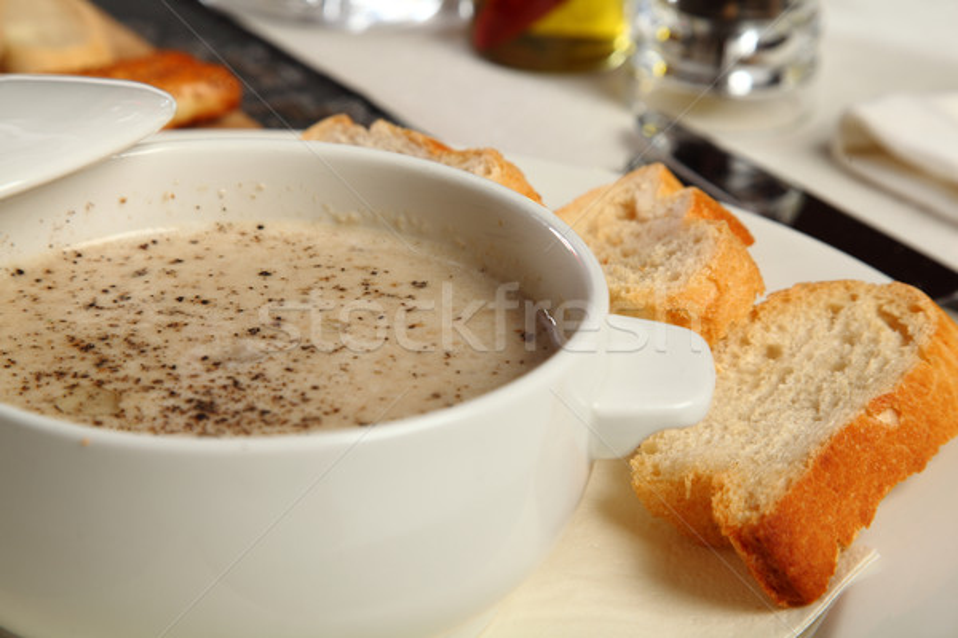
From the look of it, the bowl handle is 301 millimetres from the camera.
The sliced baguette piece at [420, 149] appears at a camera distance of 426 millimetres.
